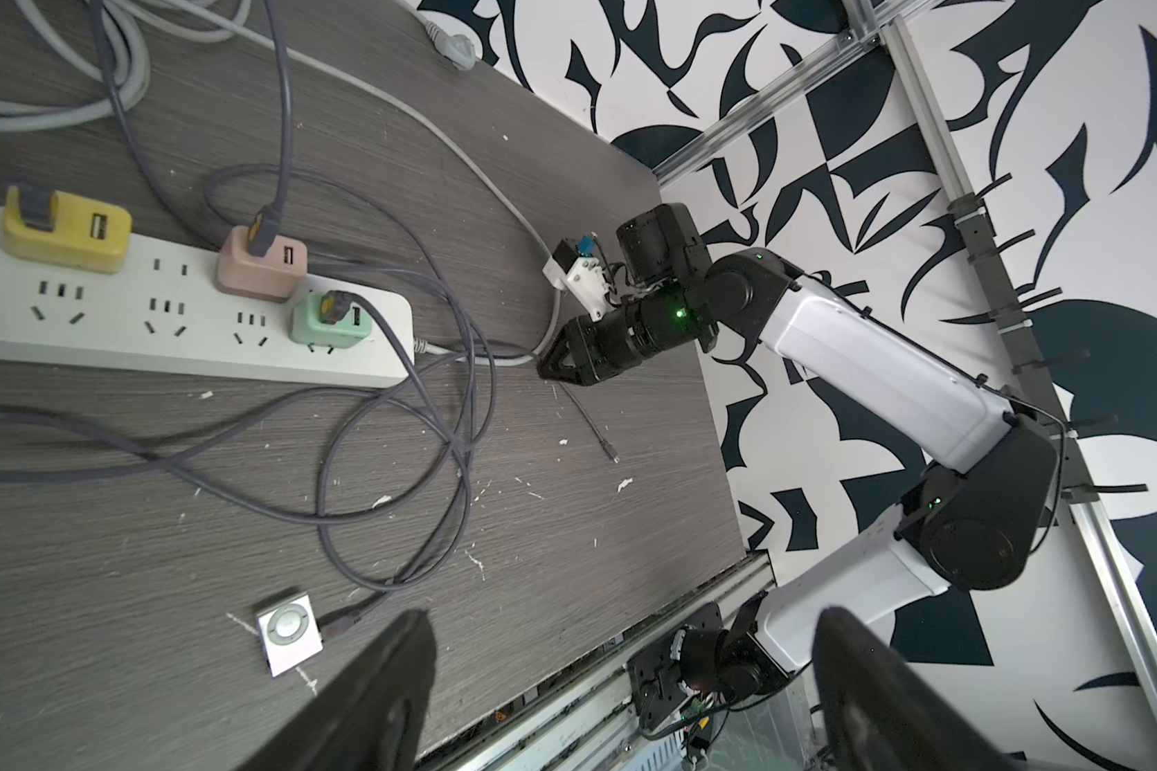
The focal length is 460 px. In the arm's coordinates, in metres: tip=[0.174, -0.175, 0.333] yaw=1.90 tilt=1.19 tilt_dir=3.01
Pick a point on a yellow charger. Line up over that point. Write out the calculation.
Yellow charger: pixel (70, 230)
Going straight down, the gripper lands at: (220, 650)
Gap right in the image ≈ -0.136 m
Gap up in the image ≈ 0.166 m
Image right, in the arm's axes = (cos(yaw), sin(yaw)) = (cos(1.90), sin(1.90)) = (-0.323, 0.946)
Image up, in the arm's axes = (-sin(yaw), cos(yaw)) = (-0.946, -0.323)
Move = gap right × image right + gap up × image up = -0.136 × (-0.323, 0.946) + 0.166 × (-0.946, -0.323) = (-0.113, -0.182) m
New position = tip + move = (0.174, -0.175) + (-0.113, -0.182) = (0.061, -0.357) m
Distance to move = √((-0.113)² + (-0.182)²) = 0.214 m
Lined up before the move (within 0.02 m)? 0.214 ≥ 0.02, so no
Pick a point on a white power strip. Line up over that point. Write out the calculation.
White power strip: pixel (148, 317)
Going straight down, the gripper lands at: (220, 650)
Gap right in the image ≈ -0.099 m
Gap up in the image ≈ 0.162 m
Image right, in the arm's axes = (cos(yaw), sin(yaw)) = (cos(1.90), sin(1.90)) = (-0.323, 0.946)
Image up, in the arm's axes = (-sin(yaw), cos(yaw)) = (-0.946, -0.323)
Move = gap right × image right + gap up × image up = -0.099 × (-0.323, 0.946) + 0.162 × (-0.946, -0.323) = (-0.121, -0.146) m
New position = tip + move = (0.174, -0.175) + (-0.121, -0.146) = (0.053, -0.321) m
Distance to move = √((-0.121)² + (-0.146)²) = 0.190 m
Lined up before the move (within 0.02 m)? 0.190 ≥ 0.02, so no
